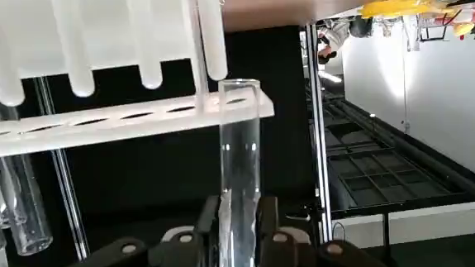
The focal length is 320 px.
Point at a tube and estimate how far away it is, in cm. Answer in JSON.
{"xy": [239, 116], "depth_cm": 13.5}
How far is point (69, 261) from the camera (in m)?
1.410
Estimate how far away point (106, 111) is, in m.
0.203
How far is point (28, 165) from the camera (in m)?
0.241
